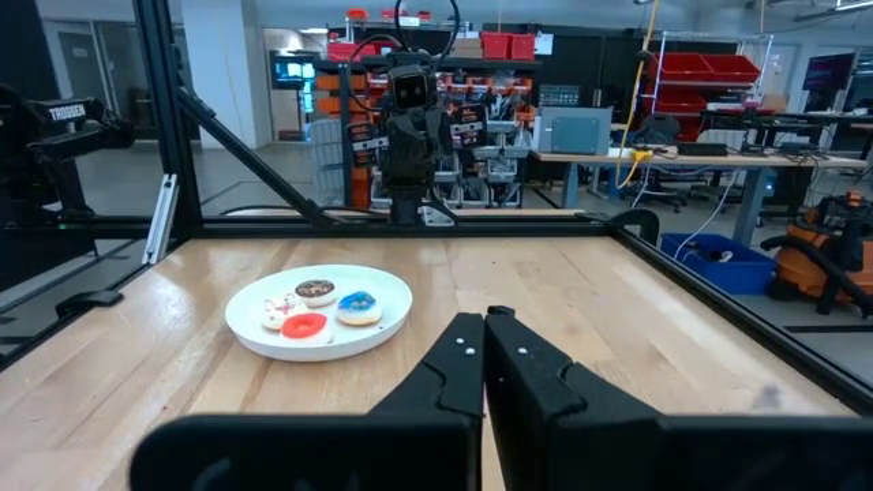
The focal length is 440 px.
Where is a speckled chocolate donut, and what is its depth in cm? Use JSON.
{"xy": [317, 291], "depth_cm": 50.0}
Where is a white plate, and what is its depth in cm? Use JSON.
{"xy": [352, 278], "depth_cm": 55.1}
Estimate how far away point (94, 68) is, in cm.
415.1
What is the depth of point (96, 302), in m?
0.501
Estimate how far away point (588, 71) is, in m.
3.490
